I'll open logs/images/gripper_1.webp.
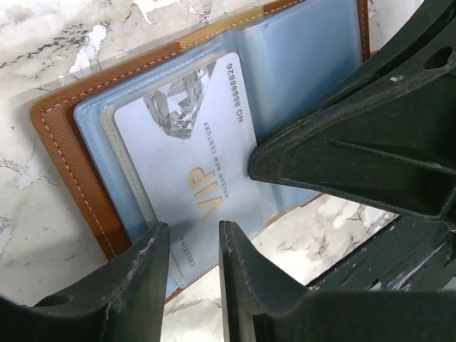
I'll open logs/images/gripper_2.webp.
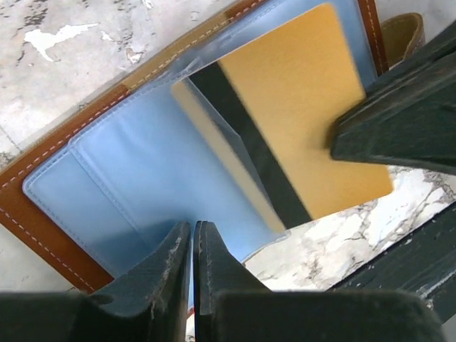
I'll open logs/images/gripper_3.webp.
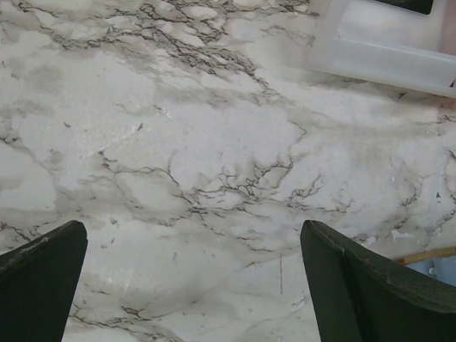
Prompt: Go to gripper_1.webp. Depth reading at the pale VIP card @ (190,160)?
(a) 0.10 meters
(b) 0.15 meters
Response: (b)

